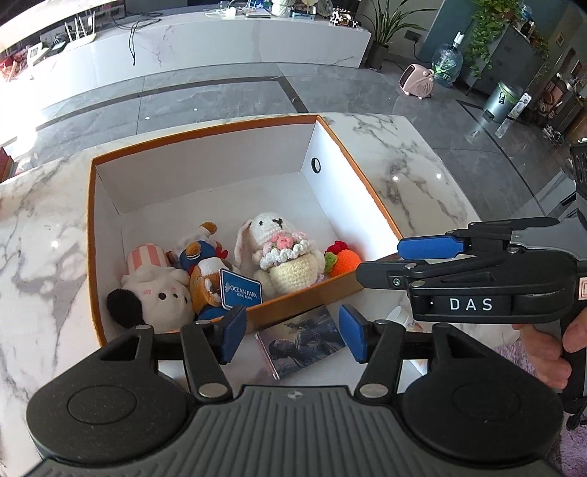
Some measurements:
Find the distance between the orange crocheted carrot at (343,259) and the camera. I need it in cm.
About 33.0 cm
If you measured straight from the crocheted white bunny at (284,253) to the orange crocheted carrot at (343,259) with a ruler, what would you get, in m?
About 0.092 m
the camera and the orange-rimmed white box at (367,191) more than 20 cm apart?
Yes
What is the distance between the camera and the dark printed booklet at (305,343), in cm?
About 29.0 cm
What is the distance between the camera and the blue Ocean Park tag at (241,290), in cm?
About 25.7 cm
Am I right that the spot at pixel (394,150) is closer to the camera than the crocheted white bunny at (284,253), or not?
No
